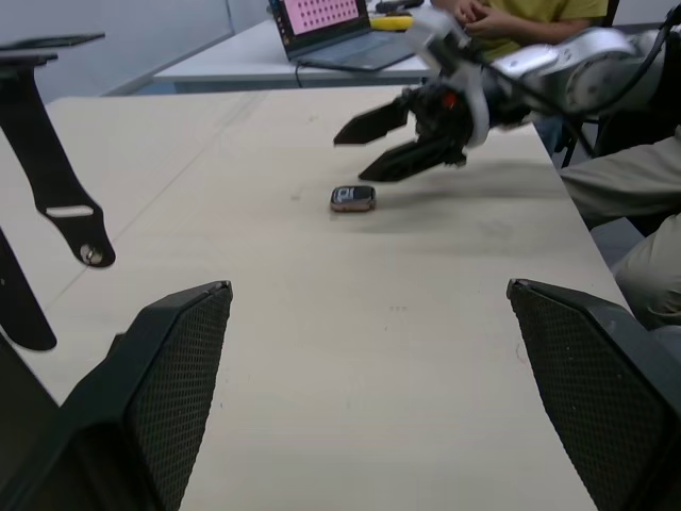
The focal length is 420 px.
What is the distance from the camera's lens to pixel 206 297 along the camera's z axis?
9.2cm

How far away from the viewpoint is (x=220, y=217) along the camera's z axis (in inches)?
15.02

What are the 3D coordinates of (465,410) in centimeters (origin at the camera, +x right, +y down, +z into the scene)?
(6.4, 7.8, 21.0)

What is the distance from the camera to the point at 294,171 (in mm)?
447

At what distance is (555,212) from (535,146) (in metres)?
0.137

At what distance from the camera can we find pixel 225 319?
10.2cm

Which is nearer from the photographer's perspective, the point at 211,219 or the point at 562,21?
the point at 211,219

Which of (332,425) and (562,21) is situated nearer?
(332,425)

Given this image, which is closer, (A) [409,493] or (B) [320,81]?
(A) [409,493]

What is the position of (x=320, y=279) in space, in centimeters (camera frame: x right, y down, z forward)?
(-1.3, 1.7, 30.2)

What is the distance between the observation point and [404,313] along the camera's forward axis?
0.883ft

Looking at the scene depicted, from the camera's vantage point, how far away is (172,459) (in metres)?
0.069

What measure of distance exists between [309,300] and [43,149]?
17.2 cm

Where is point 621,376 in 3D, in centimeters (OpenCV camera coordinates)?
(4.4, 1.9, 6.4)

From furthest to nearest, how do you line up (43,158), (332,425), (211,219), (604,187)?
(604,187) → (211,219) → (332,425) → (43,158)

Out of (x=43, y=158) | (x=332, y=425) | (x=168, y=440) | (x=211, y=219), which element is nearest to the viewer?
(x=168, y=440)

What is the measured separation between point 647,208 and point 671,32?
721 mm

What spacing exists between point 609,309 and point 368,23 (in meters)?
1.244

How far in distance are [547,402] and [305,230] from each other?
28.2cm

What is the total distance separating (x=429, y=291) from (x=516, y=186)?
169mm

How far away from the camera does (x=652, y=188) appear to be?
0.882m

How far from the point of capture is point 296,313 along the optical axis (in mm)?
277

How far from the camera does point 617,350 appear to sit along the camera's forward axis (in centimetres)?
6.6
